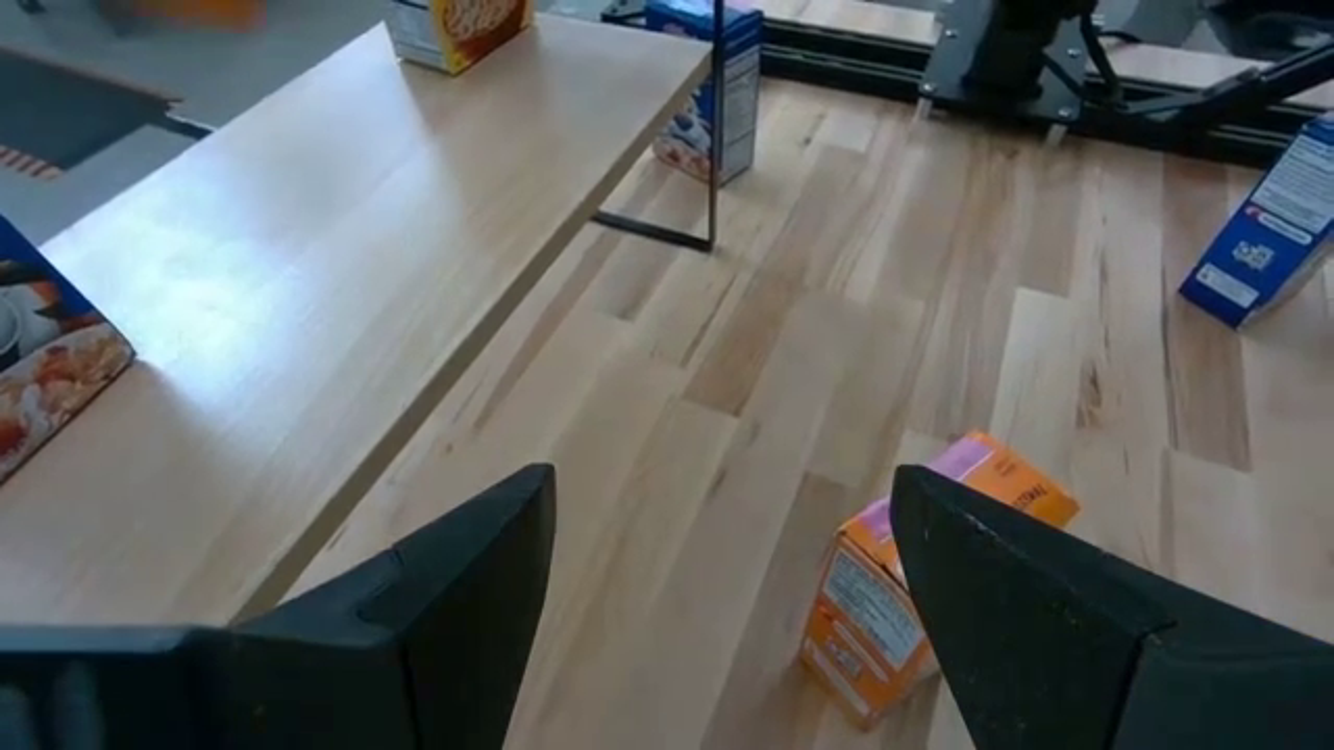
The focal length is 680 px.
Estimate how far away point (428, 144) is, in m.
0.313
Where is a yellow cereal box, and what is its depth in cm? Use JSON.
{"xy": [474, 32], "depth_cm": 35.1}
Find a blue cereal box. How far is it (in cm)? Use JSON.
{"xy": [67, 353], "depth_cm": 21.3}
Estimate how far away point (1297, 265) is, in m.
0.376
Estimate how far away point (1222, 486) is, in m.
0.354
